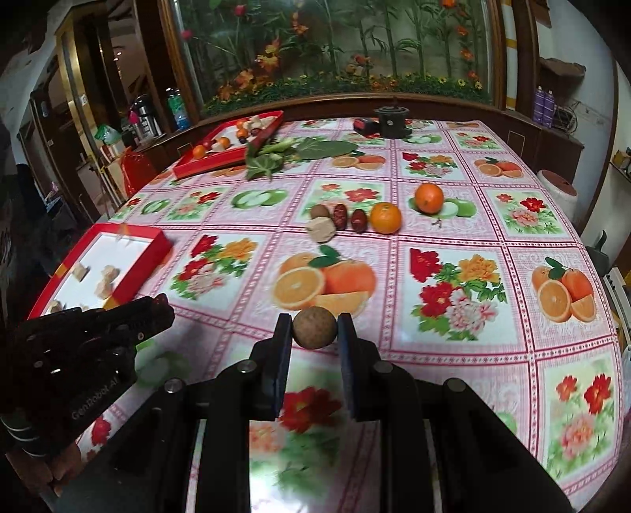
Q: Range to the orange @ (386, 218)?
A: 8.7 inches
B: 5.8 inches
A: A
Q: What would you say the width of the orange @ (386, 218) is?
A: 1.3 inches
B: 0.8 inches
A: A
